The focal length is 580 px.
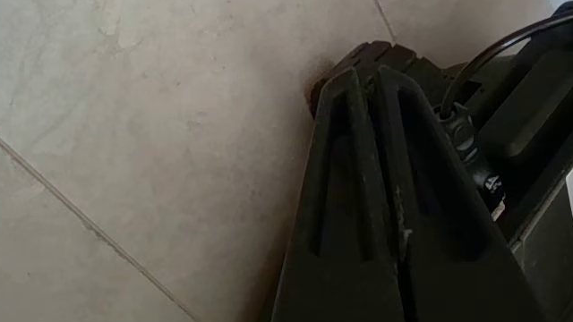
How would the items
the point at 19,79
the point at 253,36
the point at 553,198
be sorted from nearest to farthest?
the point at 553,198 → the point at 19,79 → the point at 253,36

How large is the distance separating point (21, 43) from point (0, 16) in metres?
0.02

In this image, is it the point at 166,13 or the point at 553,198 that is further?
the point at 166,13

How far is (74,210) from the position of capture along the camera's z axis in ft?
1.33

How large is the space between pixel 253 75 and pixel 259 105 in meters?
0.03

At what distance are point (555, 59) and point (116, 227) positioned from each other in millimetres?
313

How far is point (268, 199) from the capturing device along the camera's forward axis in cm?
49.9

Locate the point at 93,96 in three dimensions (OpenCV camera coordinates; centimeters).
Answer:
(-12.7, -4.3, 38.9)

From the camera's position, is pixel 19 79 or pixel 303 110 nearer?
pixel 19 79

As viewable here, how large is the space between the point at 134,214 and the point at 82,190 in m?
0.04

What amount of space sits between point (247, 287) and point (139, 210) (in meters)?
0.13

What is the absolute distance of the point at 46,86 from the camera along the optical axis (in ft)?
1.21

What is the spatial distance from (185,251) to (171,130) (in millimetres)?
98

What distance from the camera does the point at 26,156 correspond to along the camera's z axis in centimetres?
37.6

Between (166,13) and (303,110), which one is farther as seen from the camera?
(303,110)

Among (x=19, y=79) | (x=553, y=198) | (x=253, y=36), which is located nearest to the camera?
(x=553, y=198)

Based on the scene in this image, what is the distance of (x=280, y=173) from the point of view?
0.50 m

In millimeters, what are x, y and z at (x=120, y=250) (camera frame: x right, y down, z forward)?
(-119, 64, 433)

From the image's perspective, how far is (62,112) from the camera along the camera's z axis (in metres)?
0.38

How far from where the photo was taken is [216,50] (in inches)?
17.02

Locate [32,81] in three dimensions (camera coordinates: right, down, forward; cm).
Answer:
(-15.6, -4.9, 36.5)

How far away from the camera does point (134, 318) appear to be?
1.487 feet

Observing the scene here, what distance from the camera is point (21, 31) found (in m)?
0.35
